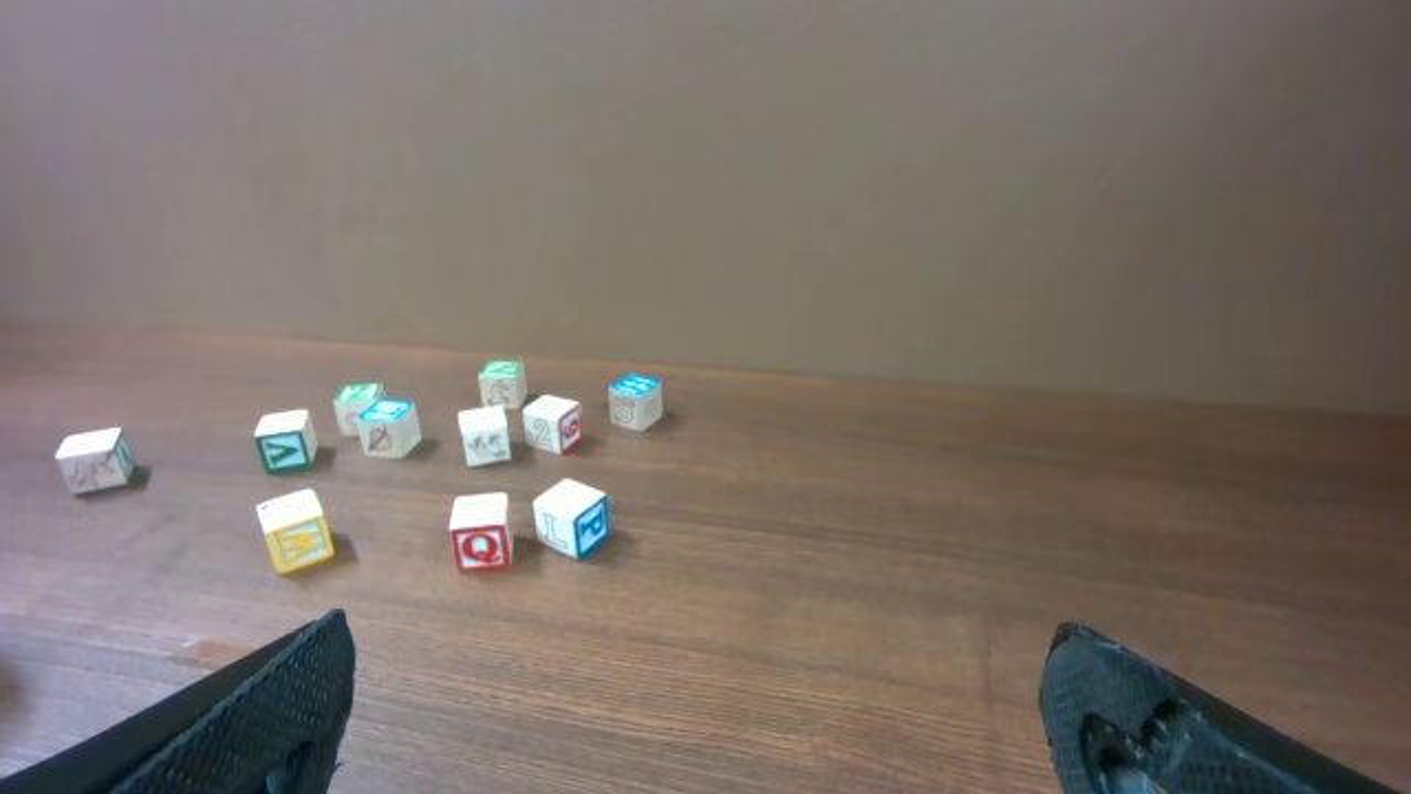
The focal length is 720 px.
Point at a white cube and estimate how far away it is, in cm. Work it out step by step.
Location: (95, 455)
Edge pixels: (89, 434), (100, 488)
Apparent size = √((100 - 89)² + (488 - 434)²) = 55 px
Actual size ≈ 3.6 cm
Distance = focal length · actual size / apparent size = 720 · 3.6 / 55 = 47.1 cm
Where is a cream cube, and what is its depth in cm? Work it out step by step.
Location: (552, 415)
Edge pixels: (525, 424), (580, 424)
Apparent size = 580 - 525 = 55 px
Actual size ≈ 3.8 cm
Distance = focal length · actual size / apparent size = 720 · 3.8 / 55 = 49.7 cm
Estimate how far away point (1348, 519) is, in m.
0.428
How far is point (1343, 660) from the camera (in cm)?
32.9
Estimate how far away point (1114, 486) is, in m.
0.460
